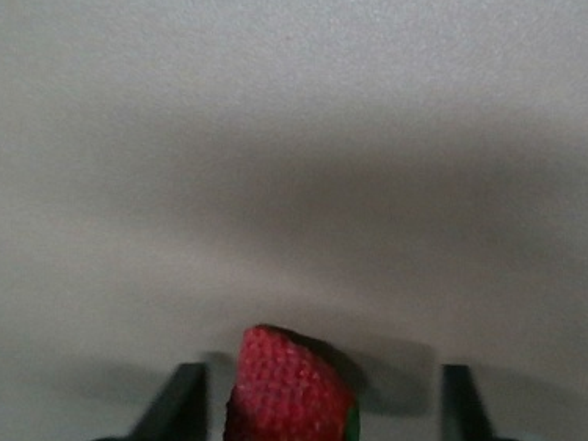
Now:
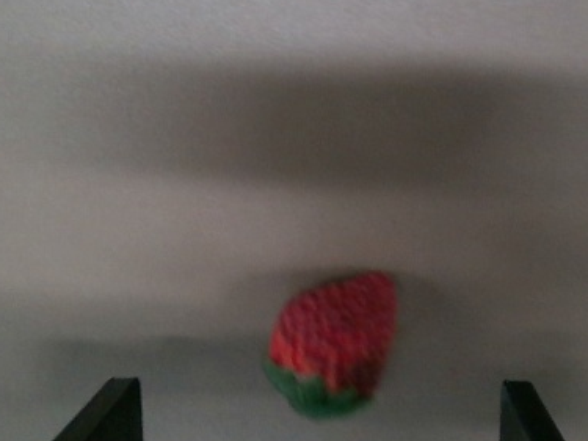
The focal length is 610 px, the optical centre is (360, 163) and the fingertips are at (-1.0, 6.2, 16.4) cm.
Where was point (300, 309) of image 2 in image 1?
[255, 383]
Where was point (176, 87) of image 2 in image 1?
[174, 129]
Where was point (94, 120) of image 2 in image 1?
[89, 149]
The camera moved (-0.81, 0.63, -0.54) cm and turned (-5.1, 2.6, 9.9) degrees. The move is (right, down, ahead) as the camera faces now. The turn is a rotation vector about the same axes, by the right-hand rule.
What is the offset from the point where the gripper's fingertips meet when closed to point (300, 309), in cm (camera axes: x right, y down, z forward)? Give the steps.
Match in image 1: (255, 383)
Lens distortion: small
Without the rotation = (255, 383) rotated by (5.1, -2.6, -9.9) degrees = (264, 342)
Disparity in x = 264 − 300 = -36 px
Pixels from centre = 264 − 360 = -96 px
Depth = (focal length × move right − pixels from centre × move ahead) ÷ disparity = (610 × (-0.81) − (-96) × (-0.54)) ÷ (-36) = (-494.1 − 51.84) ÷ (-36) = -545.94 ÷ (-36) = 15.2 cm
Right of the camera = (x − centre x) × depth ÷ focal length = (300 − 360) × 15.2 ÷ 610 = -1.5 cm
Down from the camera = (y − centre y) × depth ÷ focal length = (309 − 163) × 15.2 ÷ 610 = 3.6 cm
From the fingertips = (right, down, depth) − fingertips = (-1.5, 3.6, 15.2) − (-1.0, 6.2, 16.4) = (-0.5, -2.6, -1.2) cm
Between the fingers? no
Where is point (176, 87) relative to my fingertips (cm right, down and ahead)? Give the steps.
Match in image 1: (174, 129)
Lens distortion: small
Without the rotation = (174, 129) rotated by (5.1, -2.6, -9.9) degrees = (134, 109)
Disparity in x = 134 − 176 = -42 px
Pixels from centre = 134 − 360 = -226 px
Depth = (focal length × move right − pixels from centre × move ahead) ÷ disparity = (610 × (-0.81) − (-226) × (-0.54)) ÷ (-42) = (-494.1 − 122.04) ÷ (-42) = -616.14 ÷ (-42) = 14.7 cm
Right of the camera = (x − centre x) × depth ÷ focal length = (176 − 360) × 14.7 ÷ 610 = -4.4 cm
Down from the camera = (y − centre y) × depth ÷ focal length = (87 − 163) × 14.7 ÷ 610 = -1.8 cm
From the fingertips = (right, down, depth) − fingertips = (-4.4, -1.8, 14.7) − (-1.0, 6.2, 16.4) = (-3.4, -8.0, -1.7) cm
Between the fingers? no
